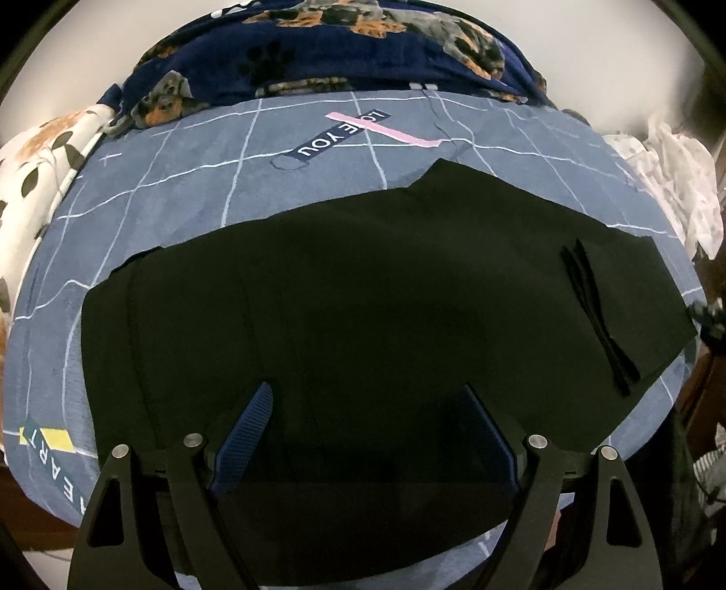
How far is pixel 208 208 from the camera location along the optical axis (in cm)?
19.5

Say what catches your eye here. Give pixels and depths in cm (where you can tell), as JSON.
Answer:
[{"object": "blue grid-patterned bed sheet", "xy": [181, 190], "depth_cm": 20.5}, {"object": "white leaf-print pillow", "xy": [36, 172]}, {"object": "navy dog-print blanket", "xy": [341, 50]}]

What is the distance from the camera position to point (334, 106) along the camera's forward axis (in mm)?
287

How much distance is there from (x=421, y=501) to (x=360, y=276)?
0.383 ft

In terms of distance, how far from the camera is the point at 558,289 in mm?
168

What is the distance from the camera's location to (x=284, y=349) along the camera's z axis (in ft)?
0.415

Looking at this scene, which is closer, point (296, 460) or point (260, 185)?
point (296, 460)

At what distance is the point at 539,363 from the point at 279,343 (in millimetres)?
146

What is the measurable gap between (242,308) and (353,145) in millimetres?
204

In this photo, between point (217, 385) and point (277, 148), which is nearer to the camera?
point (217, 385)

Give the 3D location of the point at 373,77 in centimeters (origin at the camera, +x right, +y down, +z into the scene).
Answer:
(1.3, -33.1, 30.2)

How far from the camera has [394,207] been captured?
0.180 meters

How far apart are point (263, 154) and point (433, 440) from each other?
272mm

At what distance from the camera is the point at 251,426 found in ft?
0.295

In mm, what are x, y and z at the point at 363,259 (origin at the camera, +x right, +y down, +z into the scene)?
(0, -25, 146)

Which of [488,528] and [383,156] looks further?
[383,156]

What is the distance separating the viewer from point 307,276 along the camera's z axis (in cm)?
13.9

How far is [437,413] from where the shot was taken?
124 millimetres
